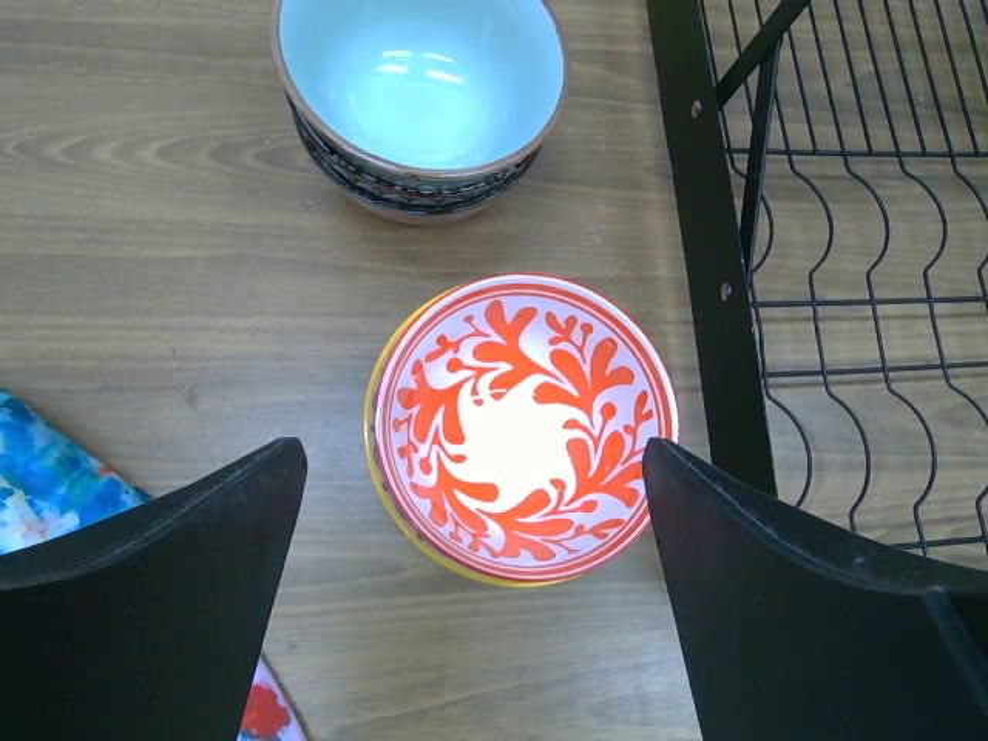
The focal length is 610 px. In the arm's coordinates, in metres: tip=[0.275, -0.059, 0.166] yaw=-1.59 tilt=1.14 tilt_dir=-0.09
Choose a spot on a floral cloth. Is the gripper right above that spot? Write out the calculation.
Floral cloth: pixel (56, 490)
Going straight down, the gripper lands at: (448, 488)
Error right in the image ≈ -0.160 m
Error up in the image ≈ 0.000 m
Image right, in the arm's axes = (cos(yaw), sin(yaw)) = (cos(-1.59), sin(-1.59)) = (-0.019, -1.000)
Image up, in the arm's axes = (-sin(yaw), cos(yaw)) = (1.000, -0.019)
Move = error right * image right + error up * image up = -0.160 * (-0.019, -1.000) + 0.000 * (1.000, -0.019) = (0.003, 0.160) m
Target = tip + move = (0.275, -0.059) + (0.003, 0.160) = (0.278, 0.101) m
Distance to move = sqrt(0.003^2 + 0.160^2) = 0.160 m
Lined up (within 0.02 m)? 0.160 >= 0.02, so no
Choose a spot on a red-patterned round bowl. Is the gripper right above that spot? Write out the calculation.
Red-patterned round bowl: pixel (522, 392)
Going straight down, the gripper lands at: (448, 488)
Error right in the image ≈ 0.032 m
Error up in the image ≈ 0.044 m
Image right, in the arm's axes = (cos(yaw), sin(yaw)) = (cos(-1.59), sin(-1.59)) = (-0.019, -1.000)
Image up, in the arm's axes = (-sin(yaw), cos(yaw)) = (1.000, -0.019)
Move = error right * image right + error up * image up = 0.032 * (-0.019, -1.000) + 0.044 * (1.000, -0.019) = (0.043, -0.033) m
Target = tip + move = (0.275, -0.059) + (0.043, -0.033) = (0.318, -0.092) m
Distance to move = sqrt(0.043^2 + (-0.033)^2) = 0.054 m
Lined up (within 0.02 m)? 0.054 >= 0.02, so no
